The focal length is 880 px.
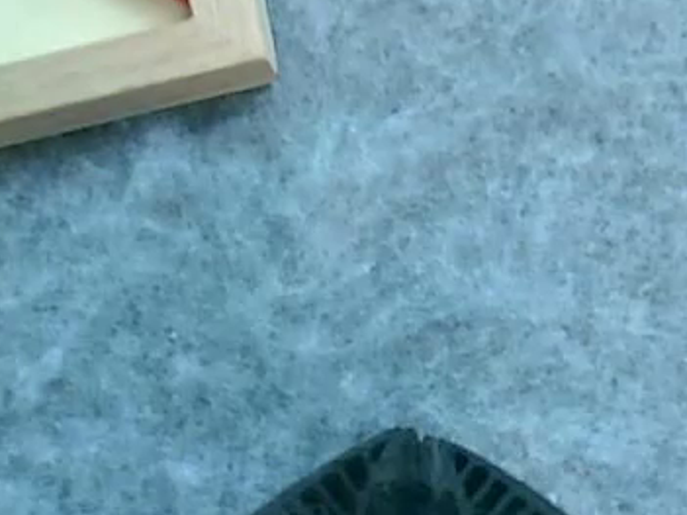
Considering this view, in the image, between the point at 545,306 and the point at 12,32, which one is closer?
the point at 545,306

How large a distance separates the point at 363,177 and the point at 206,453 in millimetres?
49

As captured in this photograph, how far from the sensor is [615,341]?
0.131m

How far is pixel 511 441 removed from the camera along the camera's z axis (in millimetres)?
131

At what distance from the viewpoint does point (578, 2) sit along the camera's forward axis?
0.142 meters

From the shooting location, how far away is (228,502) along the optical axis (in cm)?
13.7

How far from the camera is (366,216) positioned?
14.2cm

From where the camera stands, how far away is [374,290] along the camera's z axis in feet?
0.456

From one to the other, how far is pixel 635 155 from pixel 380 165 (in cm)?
4.1

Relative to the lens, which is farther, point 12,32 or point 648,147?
point 12,32

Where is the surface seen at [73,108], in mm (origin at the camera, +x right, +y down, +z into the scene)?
(-41, -23, 145)

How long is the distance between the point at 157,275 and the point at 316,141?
0.107 feet

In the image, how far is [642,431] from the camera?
12.8 centimetres

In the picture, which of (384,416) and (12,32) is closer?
(384,416)

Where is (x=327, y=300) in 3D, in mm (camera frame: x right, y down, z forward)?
(-2, 7, 140)

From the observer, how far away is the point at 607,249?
134mm

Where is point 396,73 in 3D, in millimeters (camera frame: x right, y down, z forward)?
(9, -30, 145)

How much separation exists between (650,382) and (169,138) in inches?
3.39

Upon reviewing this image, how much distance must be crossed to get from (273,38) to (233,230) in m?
0.032

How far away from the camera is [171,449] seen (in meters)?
0.140

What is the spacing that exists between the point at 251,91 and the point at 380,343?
4.7cm
